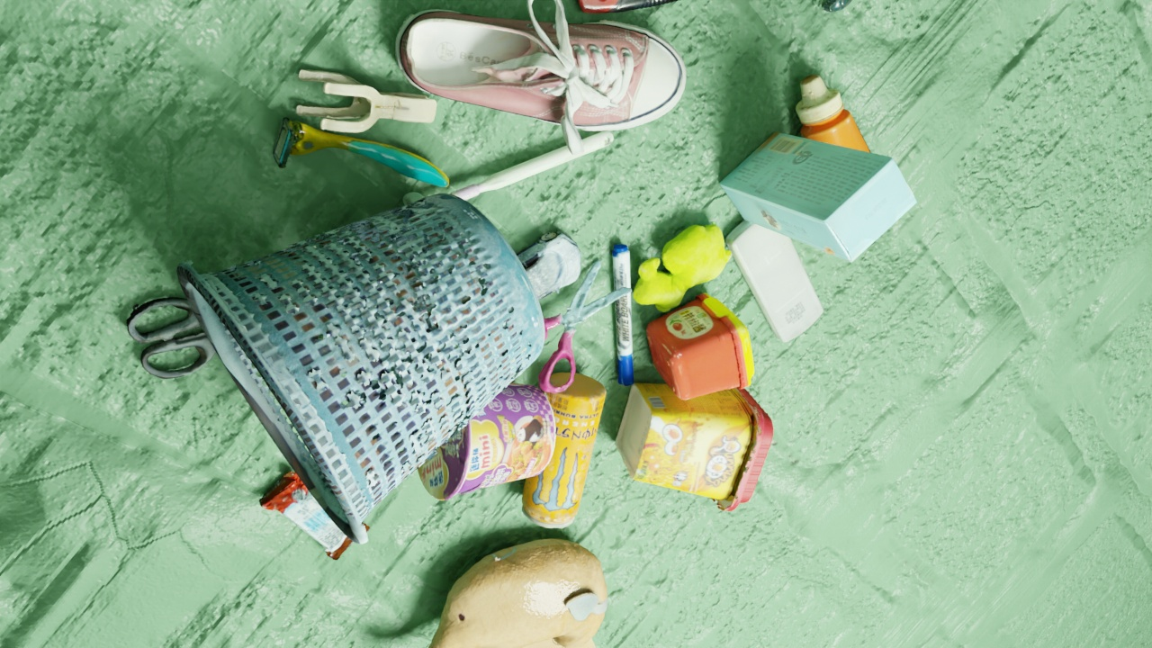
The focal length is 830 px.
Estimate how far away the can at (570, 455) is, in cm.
80.0
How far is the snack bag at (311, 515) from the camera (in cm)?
74.3
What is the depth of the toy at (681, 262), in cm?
78.4
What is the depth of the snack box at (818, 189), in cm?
71.8
